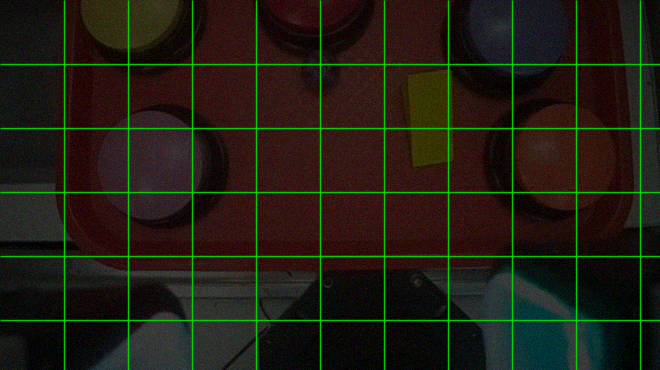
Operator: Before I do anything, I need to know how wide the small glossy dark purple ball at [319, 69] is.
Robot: 0.025 m.
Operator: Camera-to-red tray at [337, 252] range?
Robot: 0.269 m.
